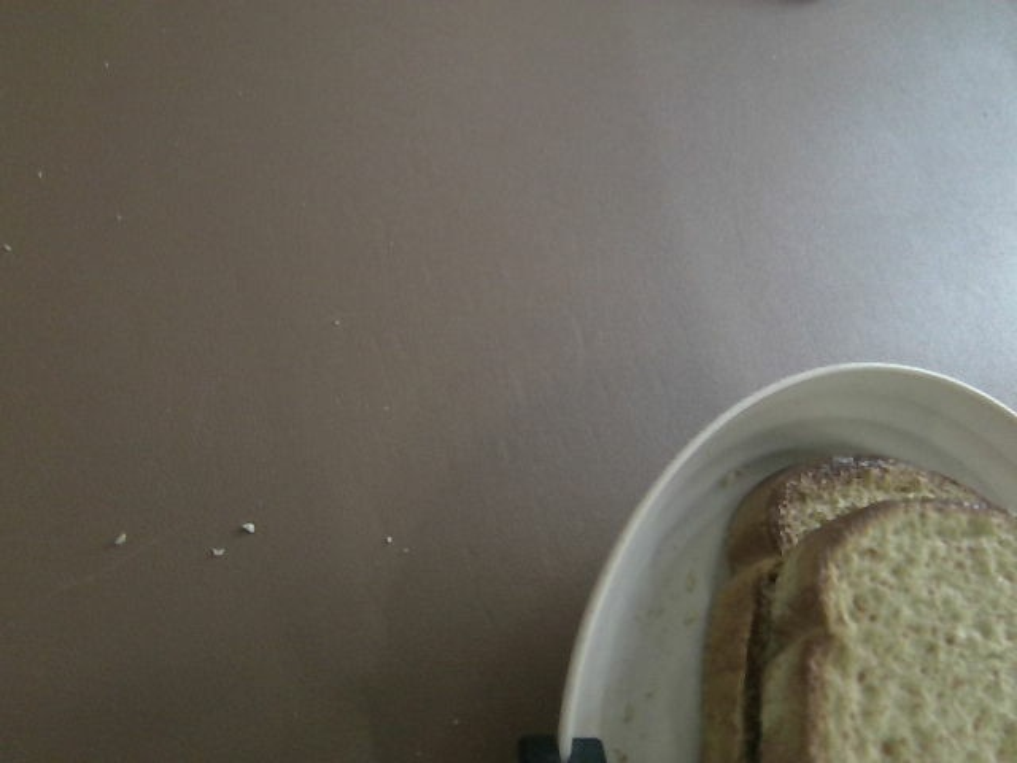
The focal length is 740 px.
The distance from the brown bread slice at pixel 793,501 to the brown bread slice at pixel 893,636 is 38 mm.
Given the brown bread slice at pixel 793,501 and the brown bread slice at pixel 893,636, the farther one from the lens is the brown bread slice at pixel 793,501.
